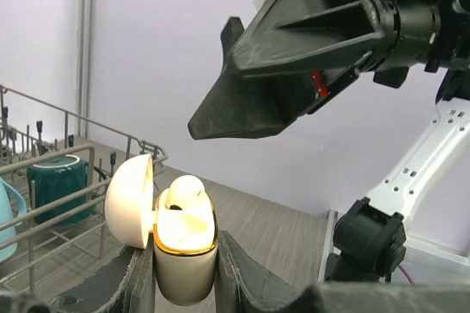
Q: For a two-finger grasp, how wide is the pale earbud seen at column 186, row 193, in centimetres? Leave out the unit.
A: 1.5
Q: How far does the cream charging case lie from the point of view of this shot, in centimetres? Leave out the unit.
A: 11.5
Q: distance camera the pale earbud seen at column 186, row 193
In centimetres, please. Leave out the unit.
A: 13.1
